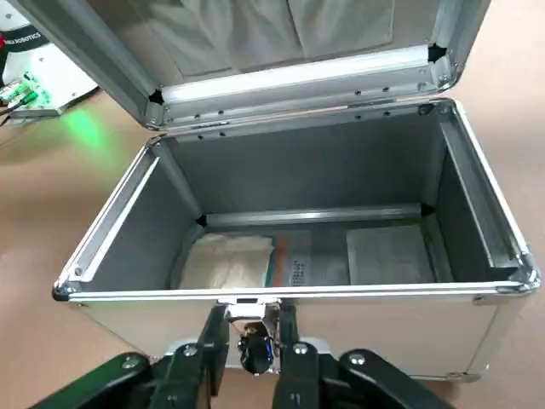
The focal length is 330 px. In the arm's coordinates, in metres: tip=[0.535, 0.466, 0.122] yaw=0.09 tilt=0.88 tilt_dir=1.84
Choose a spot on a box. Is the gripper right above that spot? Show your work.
Box: pixel (255, 260)
Spot straight below the gripper: (255, 321)
Error right in the image ≈ -0.032 m
Error up in the image ≈ 0.107 m
Image right, in the arm's axes = (cos(yaw), sin(yaw)) = (cos(0.09), sin(0.09)) = (0.996, 0.090)
Image up, in the arm's axes = (-sin(yaw), cos(yaw)) = (-0.090, 0.996)
Move = error right × image right + error up × image up = -0.032 × (0.996, 0.090) + 0.107 × (-0.090, 0.996) = (-0.042, 0.104) m
Goal = tip + move = (0.535, 0.466) + (-0.042, 0.104) = (0.493, 0.570) m
Distance to move = √((-0.042)² + 0.104²) = 0.112 m
Lined up (within 0.02 m)? 0.112 ≥ 0.02, so no
